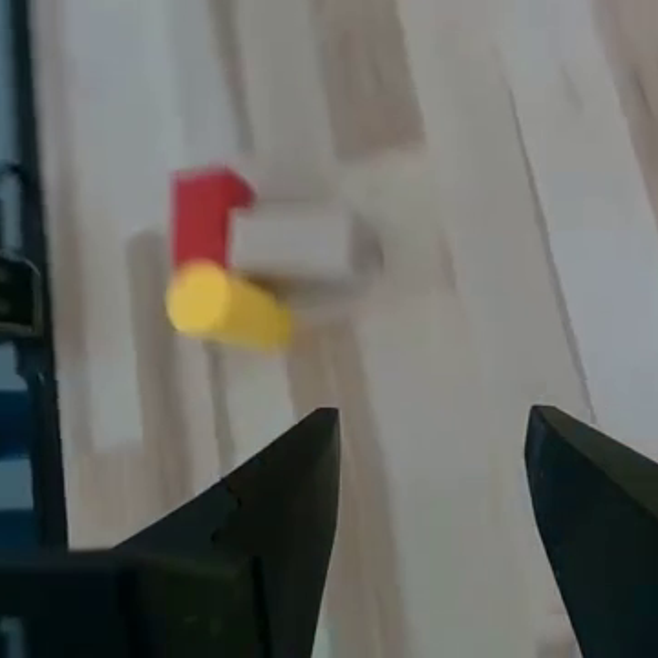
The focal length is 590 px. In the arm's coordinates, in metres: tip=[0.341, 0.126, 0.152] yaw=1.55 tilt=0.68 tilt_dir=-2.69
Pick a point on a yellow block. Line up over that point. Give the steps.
Yellow block: at (222, 309)
Spot straight below the gripper: (528, 460)
Error right in the image ≈ -0.108 m
Error up in the image ≈ 0.058 m
Image right, in the arm's axes = (cos(yaw), sin(yaw)) = (cos(1.55), sin(1.55)) = (0.021, 1.000)
Image up, in the arm's axes = (-sin(yaw), cos(yaw)) = (-1.000, 0.021)
Move = error right × image right + error up × image up = -0.108 × (0.021, 1.000) + 0.058 × (-1.000, 0.021) = (-0.060, -0.107) m
New position = tip + move = (0.341, 0.126) + (-0.060, -0.107) = (0.281, 0.019) m
Length of the move = √((-0.060)² + (-0.107)²) = 0.123 m
Lined up before the move (within 0.02 m)? 0.123 ≥ 0.02, so no
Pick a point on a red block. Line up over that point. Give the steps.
Red block: at (211, 191)
Spot straight below the gripper: (528, 460)
Error right in the image ≈ -0.137 m
Error up in the image ≈ 0.126 m
Image right, in the arm's axes = (cos(yaw), sin(yaw)) = (cos(1.55), sin(1.55)) = (0.021, 1.000)
Image up, in the arm's axes = (-sin(yaw), cos(yaw)) = (-1.000, 0.021)
Move = error right × image right + error up × image up = -0.137 × (0.021, 1.000) + 0.126 × (-1.000, 0.021) = (-0.129, -0.134) m
New position = tip + move = (0.341, 0.126) + (-0.129, -0.134) = (0.212, -0.008) m
Length of the move = √((-0.129)² + (-0.134)²) = 0.186 m
Lined up before the move (within 0.02 m)? 0.186 ≥ 0.02, so no
